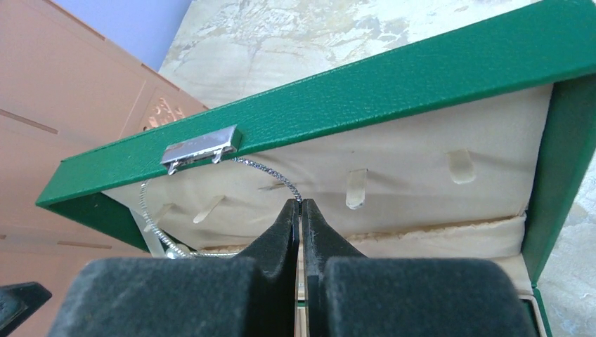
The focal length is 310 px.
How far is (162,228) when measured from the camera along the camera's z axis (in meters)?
0.207

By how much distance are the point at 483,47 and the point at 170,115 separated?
11.15 inches

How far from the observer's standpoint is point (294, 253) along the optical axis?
0.083m

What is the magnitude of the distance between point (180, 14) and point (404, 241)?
0.645 metres

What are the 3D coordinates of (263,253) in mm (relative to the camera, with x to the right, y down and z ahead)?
(-11, 21, 82)

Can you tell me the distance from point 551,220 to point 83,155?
22.2 centimetres

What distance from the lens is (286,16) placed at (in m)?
0.450

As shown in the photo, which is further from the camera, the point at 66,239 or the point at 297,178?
the point at 66,239

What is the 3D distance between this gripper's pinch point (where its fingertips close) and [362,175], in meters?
0.035

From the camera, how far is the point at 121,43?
21.14 inches

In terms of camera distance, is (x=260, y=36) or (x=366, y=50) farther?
(x=260, y=36)

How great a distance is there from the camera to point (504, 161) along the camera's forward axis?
120 millimetres

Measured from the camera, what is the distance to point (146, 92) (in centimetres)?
27.3

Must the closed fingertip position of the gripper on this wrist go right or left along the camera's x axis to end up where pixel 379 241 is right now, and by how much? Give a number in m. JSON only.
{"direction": "right", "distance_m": 0.047}

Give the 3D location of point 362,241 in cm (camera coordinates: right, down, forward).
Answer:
(3.6, 4.2, 18.8)

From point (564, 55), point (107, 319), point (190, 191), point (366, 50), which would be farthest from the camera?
point (366, 50)

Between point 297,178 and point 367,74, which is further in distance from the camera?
point 297,178

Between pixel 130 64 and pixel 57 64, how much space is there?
2.07 inches

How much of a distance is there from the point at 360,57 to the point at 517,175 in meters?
0.278

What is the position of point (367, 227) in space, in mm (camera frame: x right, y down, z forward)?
(37, 32, 181)

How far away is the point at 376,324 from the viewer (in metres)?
0.030

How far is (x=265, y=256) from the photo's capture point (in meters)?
0.079

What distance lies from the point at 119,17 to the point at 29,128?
1.383 feet

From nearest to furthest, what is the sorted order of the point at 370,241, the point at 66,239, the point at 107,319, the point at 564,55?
the point at 107,319 < the point at 564,55 < the point at 370,241 < the point at 66,239

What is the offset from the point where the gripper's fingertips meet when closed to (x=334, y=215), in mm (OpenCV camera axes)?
(19, 9, 23)

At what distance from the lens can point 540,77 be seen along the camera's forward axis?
0.221ft

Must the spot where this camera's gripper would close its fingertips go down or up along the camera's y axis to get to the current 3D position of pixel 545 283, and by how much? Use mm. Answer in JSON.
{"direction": "down", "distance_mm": 67}
